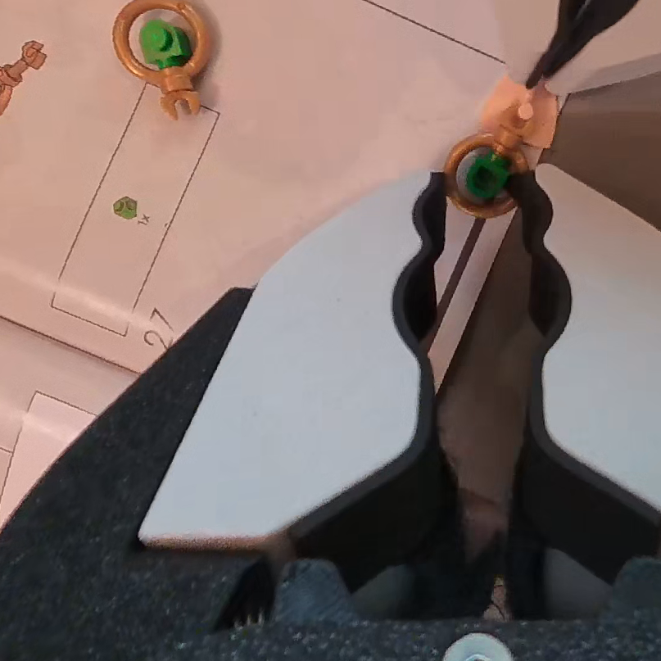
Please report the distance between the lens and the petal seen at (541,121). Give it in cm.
~13 centimeters
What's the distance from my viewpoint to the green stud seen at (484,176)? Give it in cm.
~14 centimeters
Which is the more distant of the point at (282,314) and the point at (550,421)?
the point at (282,314)
